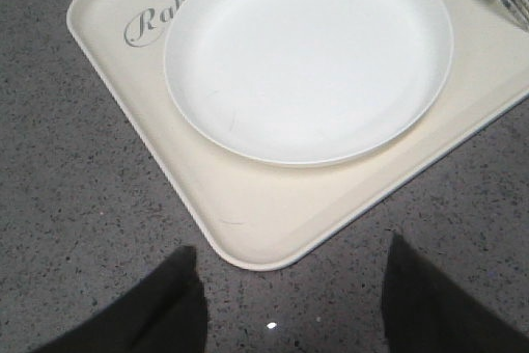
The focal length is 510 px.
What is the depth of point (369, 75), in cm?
32.6
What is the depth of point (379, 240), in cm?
27.5
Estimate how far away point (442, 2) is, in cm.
32.8
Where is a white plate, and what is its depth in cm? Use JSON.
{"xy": [308, 51], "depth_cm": 34.1}
